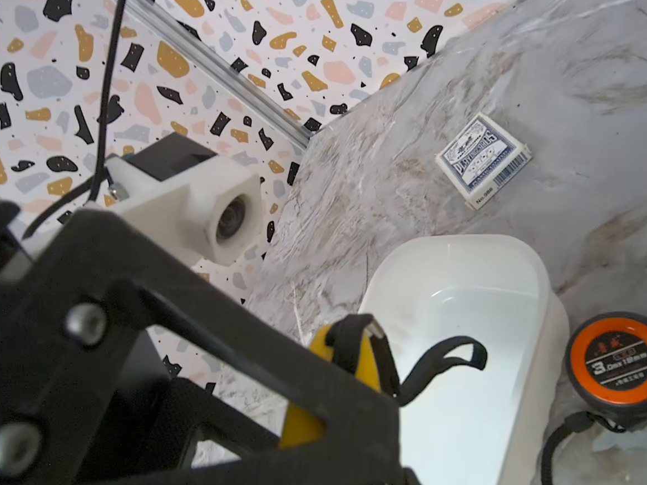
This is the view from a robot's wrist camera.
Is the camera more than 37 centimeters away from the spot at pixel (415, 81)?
Yes.
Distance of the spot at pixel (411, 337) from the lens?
~36.4 centimeters.
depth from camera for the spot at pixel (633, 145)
~28.2 centimeters.
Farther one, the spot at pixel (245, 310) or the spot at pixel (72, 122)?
The spot at pixel (72, 122).
